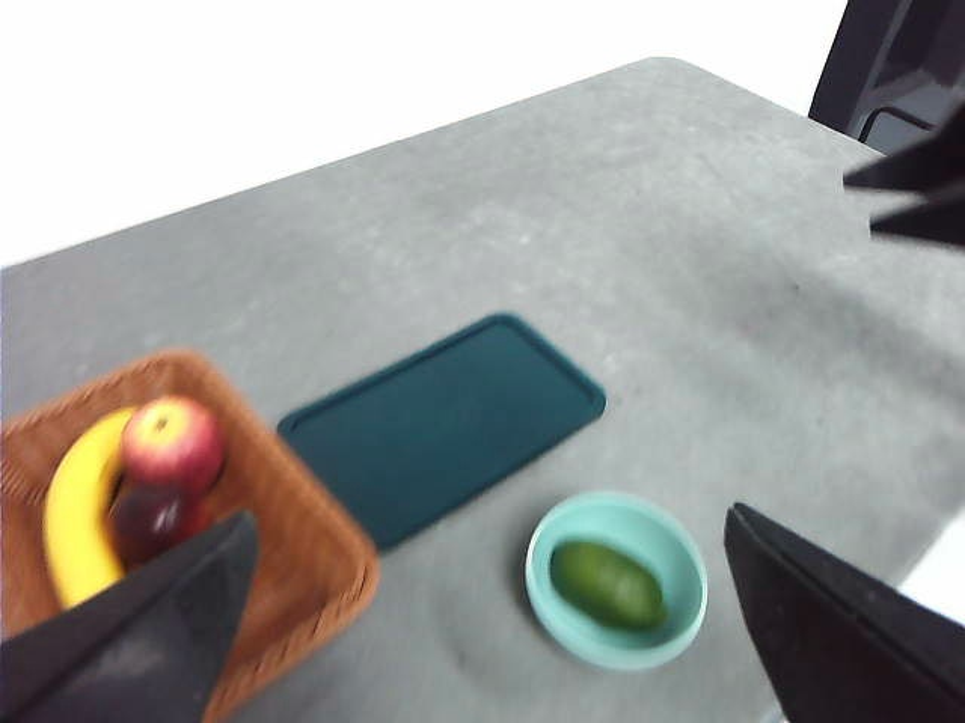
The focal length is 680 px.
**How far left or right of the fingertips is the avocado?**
2.9in right

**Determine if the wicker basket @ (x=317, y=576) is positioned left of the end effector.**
yes

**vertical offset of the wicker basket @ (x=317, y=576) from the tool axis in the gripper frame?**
9.5in down

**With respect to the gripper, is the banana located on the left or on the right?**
left

